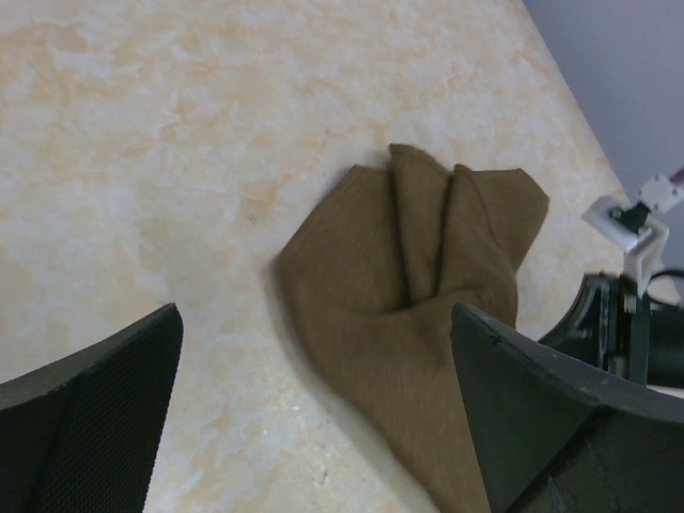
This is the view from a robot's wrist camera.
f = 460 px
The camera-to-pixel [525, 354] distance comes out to 102 millimetres.
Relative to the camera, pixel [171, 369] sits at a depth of 135 millimetres.
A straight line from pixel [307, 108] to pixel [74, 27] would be 205 millimetres long.
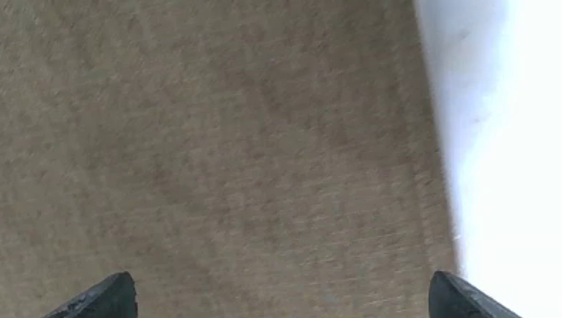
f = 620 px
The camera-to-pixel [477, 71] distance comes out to 182 millimetres.
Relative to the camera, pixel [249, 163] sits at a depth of 207 millimetres.
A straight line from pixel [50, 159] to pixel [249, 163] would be 74 millimetres long.
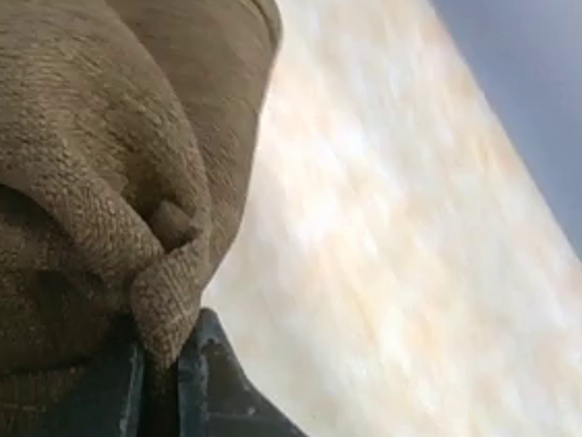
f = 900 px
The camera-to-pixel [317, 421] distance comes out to 554 millimetres.
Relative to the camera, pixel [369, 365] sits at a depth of 595 millimetres.
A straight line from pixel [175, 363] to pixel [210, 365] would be 5 millimetres long.
